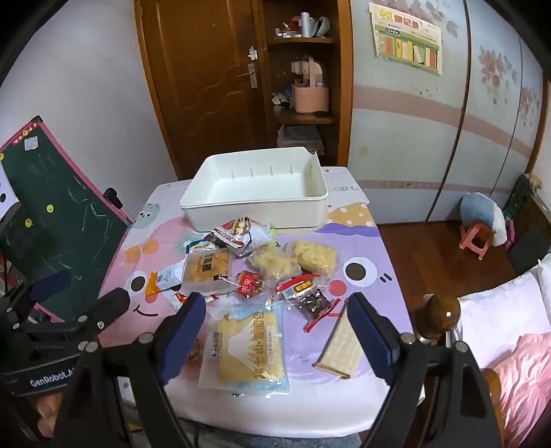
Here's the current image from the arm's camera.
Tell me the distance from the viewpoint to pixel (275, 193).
That's 560 mm.

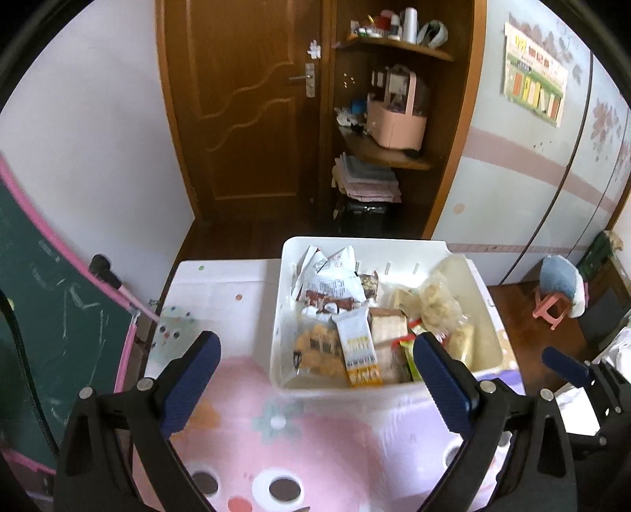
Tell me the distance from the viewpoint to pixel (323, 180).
That's 1381 mm.

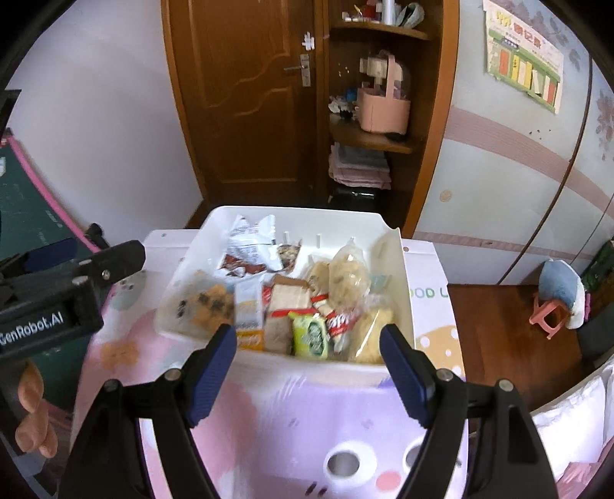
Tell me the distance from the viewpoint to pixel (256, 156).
That's 1350 mm.

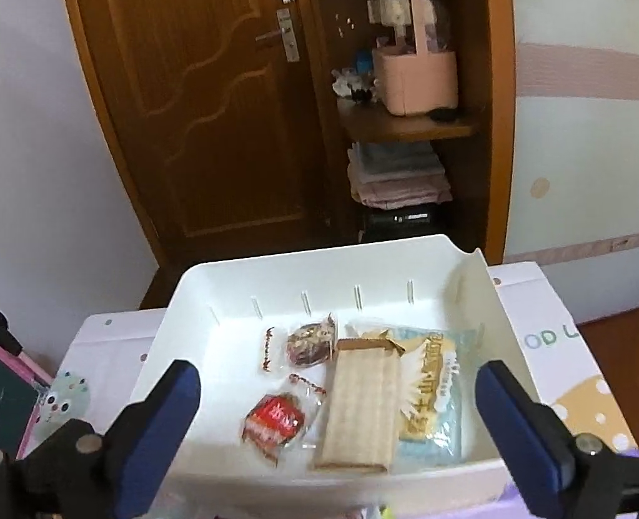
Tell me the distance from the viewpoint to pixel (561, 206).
That's 816 mm.

